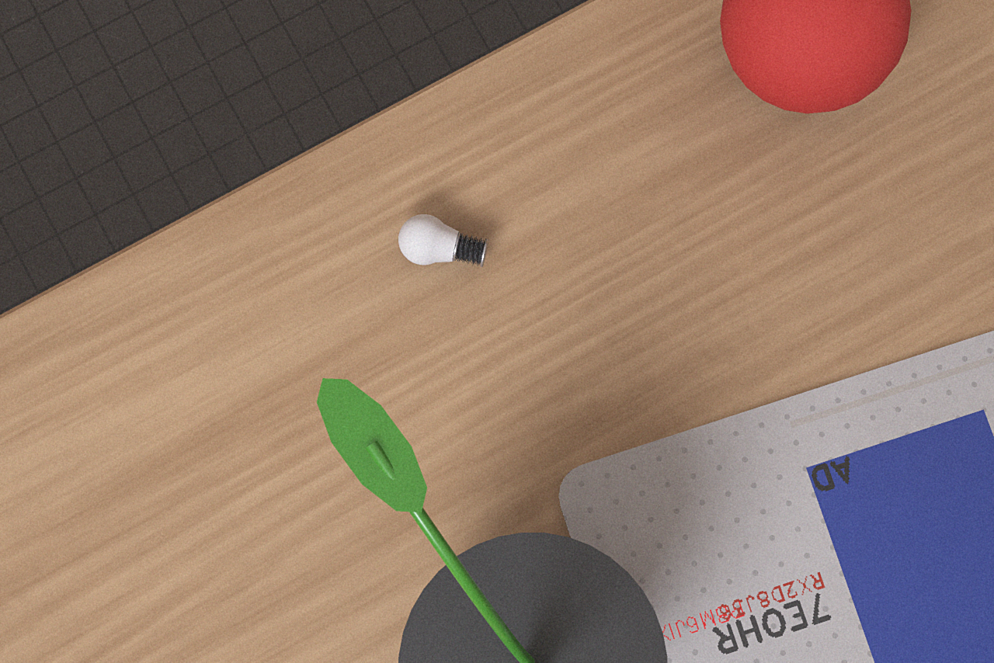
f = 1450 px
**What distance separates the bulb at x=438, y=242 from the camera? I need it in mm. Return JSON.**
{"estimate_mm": 558}

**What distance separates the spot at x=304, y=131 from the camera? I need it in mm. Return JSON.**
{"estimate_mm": 1414}

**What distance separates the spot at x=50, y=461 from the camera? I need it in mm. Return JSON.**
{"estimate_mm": 563}

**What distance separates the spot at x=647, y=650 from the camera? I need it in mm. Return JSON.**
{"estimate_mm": 475}

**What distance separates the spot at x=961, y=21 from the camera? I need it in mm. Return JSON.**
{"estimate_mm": 589}

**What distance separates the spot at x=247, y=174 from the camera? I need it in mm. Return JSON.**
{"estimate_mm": 1408}

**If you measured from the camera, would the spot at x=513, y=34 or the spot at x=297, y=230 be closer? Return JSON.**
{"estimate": "spot at x=297, y=230"}

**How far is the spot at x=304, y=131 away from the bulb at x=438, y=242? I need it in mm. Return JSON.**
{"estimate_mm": 886}

